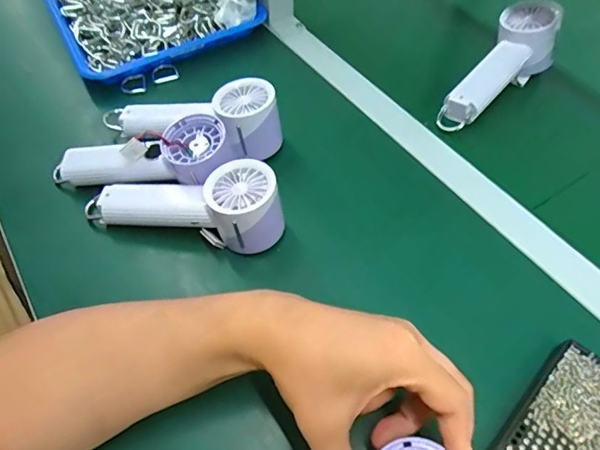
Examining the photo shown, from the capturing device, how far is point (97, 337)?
30.4 cm

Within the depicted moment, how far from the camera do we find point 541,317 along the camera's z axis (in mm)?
513

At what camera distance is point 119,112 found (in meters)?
0.500

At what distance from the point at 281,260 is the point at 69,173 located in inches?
9.15

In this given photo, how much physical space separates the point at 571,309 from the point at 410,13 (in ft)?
1.995

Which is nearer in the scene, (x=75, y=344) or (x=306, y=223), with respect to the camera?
(x=75, y=344)

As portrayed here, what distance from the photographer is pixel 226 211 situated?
0.380 meters

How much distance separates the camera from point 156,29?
0.591 meters

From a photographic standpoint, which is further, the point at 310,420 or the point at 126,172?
the point at 126,172

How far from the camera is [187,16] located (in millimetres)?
592

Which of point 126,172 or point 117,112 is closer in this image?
point 126,172

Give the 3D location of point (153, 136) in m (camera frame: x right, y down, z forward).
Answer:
(-0.140, -0.084, 0.428)

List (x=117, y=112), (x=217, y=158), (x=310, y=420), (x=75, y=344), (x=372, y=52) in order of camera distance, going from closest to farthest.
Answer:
(x=310, y=420), (x=75, y=344), (x=217, y=158), (x=117, y=112), (x=372, y=52)

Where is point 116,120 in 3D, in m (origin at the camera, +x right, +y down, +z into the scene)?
(-0.207, -0.118, 0.504)

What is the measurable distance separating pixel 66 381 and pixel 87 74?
379 mm

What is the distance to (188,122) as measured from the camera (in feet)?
1.427

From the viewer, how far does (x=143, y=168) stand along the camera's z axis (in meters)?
0.437

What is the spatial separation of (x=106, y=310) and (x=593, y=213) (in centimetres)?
50.1

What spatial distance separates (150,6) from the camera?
0.600 meters

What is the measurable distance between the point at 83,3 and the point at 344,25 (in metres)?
0.432

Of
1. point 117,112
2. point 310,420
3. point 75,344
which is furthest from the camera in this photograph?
point 117,112

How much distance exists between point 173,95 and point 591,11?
94.7 cm

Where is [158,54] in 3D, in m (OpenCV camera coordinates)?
(-0.175, -0.209, 0.552)
